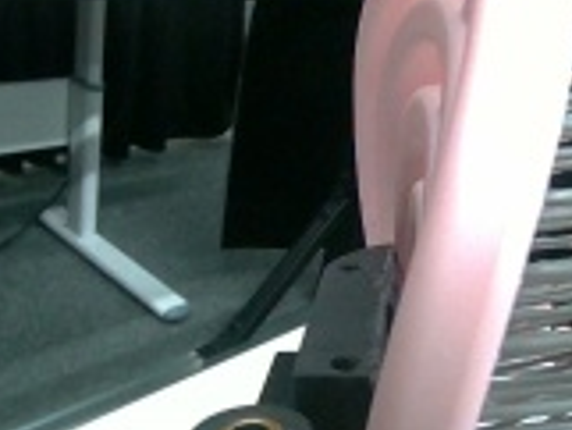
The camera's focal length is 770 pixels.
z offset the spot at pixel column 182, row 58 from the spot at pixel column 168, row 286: 1.9 ft
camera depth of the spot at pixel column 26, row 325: 5.3 ft
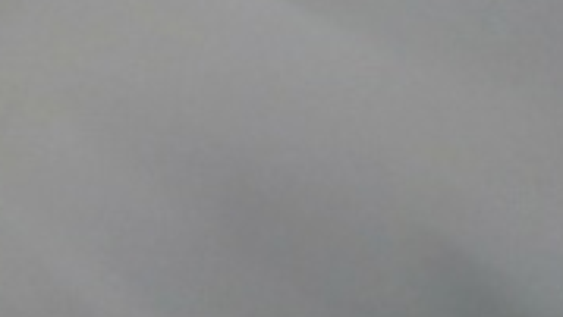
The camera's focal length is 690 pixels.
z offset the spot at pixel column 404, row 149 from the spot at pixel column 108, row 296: 0.1 ft
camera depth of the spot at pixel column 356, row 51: 0.6 ft
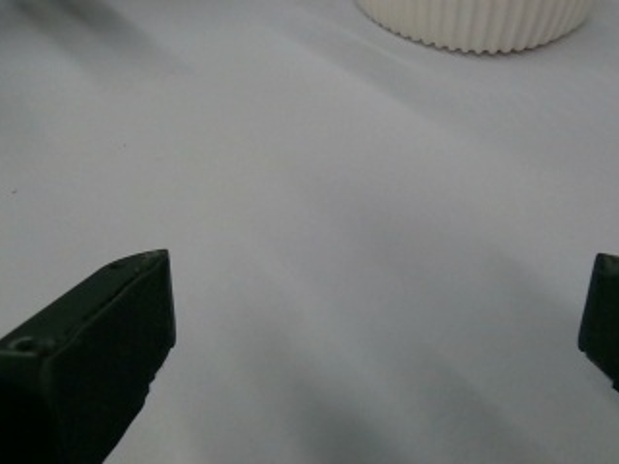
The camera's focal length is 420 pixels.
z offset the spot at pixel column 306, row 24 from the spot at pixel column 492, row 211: 0.3 ft
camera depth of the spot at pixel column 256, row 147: 0.7 ft
